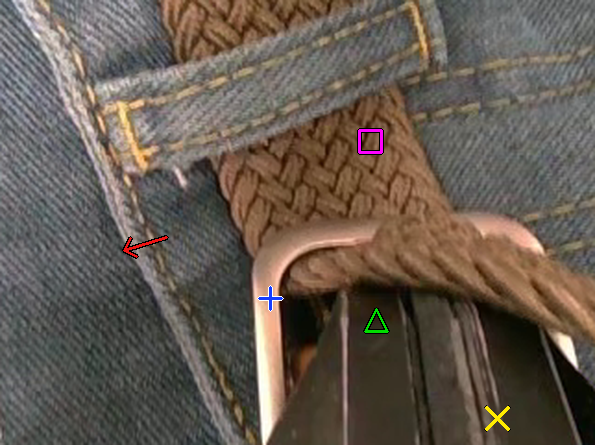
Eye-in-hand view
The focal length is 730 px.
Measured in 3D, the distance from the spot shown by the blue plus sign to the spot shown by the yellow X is 3.5 centimetres.
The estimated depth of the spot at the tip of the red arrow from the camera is 10.6 centimetres.
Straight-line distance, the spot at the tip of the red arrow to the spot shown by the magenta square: 3.8 centimetres.
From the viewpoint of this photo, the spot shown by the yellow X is 6.1 centimetres away.
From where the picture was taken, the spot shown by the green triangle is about 7.4 centimetres away.
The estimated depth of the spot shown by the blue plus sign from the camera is 8.9 centimetres.
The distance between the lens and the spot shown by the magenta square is 10.0 centimetres.
